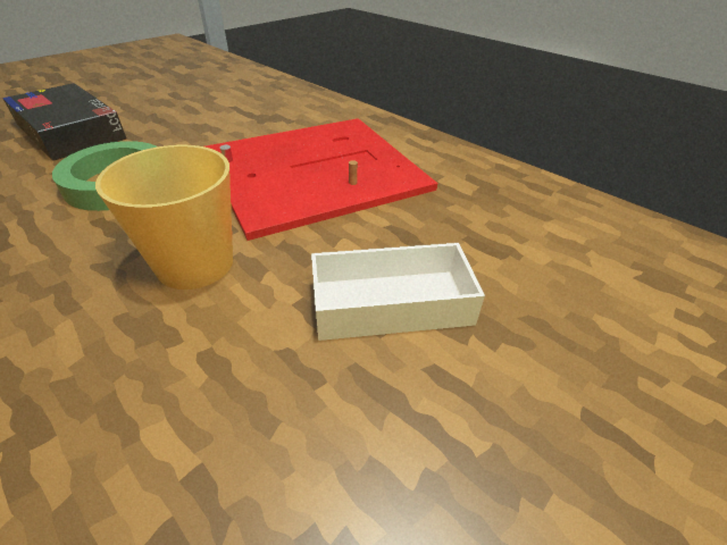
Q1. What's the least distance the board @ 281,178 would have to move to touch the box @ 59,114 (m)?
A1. 0.117

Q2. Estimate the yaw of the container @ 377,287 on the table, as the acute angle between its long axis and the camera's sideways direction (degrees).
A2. 8

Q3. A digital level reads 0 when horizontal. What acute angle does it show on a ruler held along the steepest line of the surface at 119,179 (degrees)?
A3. 81

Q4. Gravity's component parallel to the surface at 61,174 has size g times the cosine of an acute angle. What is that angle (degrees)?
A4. 90

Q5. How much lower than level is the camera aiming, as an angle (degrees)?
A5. 42

